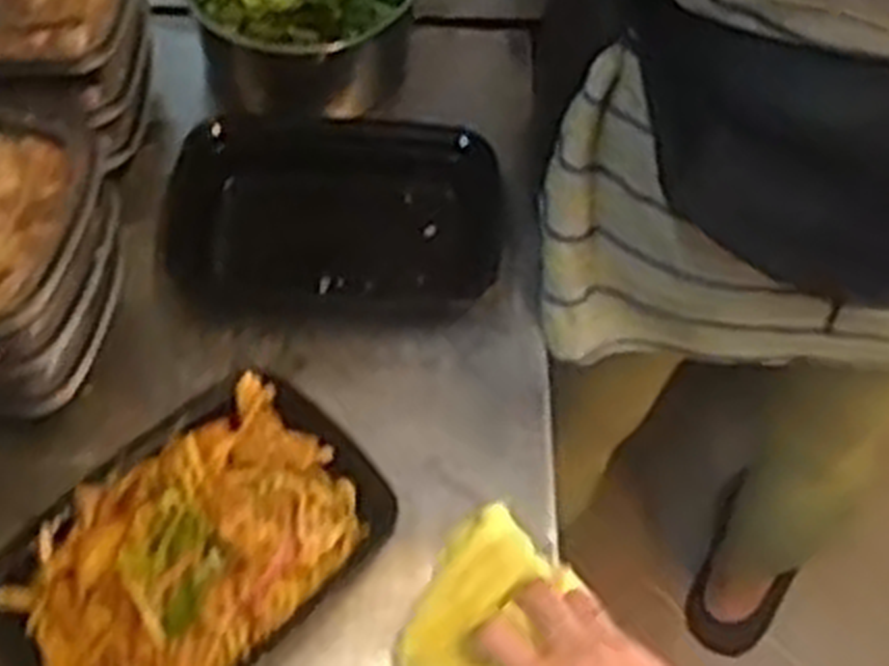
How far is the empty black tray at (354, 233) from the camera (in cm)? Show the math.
Endpoints: (163, 209), (506, 229)
Physical size ≈ 22.0 cm
Size in pixels = √((506 - 163)² + (229 - 209)²) = 344 px
Focal length ≈ 1230 px
Depth = focal length · physical size / size in pixels = 1230 · 22.0 / 344 = 78.7 cm
